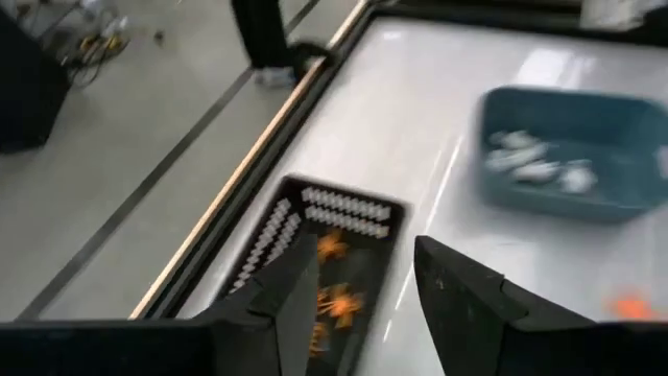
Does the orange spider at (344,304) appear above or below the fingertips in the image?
below
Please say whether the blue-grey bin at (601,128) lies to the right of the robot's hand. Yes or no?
yes
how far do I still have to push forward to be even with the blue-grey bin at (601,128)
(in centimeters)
21.8 centimeters
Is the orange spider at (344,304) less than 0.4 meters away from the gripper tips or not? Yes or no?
yes
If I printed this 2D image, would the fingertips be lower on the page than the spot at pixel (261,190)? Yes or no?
yes
